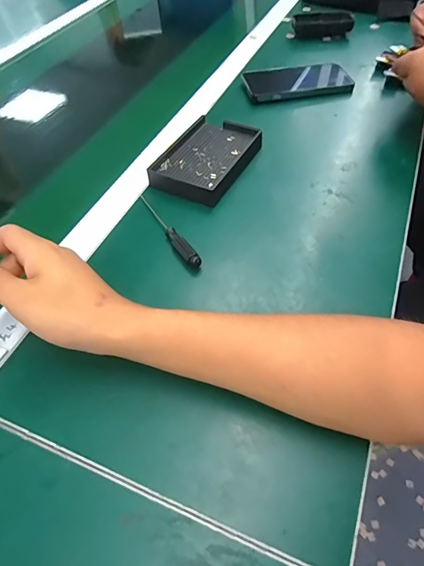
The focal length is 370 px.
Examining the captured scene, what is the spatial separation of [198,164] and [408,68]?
0.870 feet

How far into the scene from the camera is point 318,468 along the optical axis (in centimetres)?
25.5

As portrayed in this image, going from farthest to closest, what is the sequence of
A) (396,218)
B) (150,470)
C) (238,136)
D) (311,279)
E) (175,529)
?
(238,136) > (396,218) > (311,279) > (150,470) > (175,529)

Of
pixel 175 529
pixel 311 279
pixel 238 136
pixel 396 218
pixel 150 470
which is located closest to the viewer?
pixel 175 529

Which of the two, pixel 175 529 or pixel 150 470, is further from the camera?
pixel 150 470

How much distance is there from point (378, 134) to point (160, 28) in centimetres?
97.3

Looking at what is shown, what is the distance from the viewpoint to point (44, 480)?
26.4cm

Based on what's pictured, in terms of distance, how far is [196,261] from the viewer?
36.7 centimetres

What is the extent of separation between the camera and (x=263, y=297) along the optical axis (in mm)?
348

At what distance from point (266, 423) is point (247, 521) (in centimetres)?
6.5

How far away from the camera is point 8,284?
0.924 ft

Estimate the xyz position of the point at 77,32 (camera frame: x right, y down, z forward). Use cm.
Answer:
(-64.3, -119.7, 184.7)

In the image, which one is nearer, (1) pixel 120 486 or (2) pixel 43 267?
(1) pixel 120 486

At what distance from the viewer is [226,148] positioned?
47.3cm

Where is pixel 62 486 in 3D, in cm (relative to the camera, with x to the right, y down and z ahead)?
(-10.5, 14.3, 26.1)

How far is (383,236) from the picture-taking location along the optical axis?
38.7 centimetres

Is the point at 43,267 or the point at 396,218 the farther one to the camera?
the point at 396,218

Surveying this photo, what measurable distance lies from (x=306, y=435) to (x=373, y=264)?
0.18 m

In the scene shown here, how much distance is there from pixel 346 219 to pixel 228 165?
0.15 meters

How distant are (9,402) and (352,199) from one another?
0.39 meters

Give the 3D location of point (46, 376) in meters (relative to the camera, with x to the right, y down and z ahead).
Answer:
(-0.141, 0.080, 0.319)

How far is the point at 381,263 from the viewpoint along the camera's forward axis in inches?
14.39

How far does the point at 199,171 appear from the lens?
446 millimetres
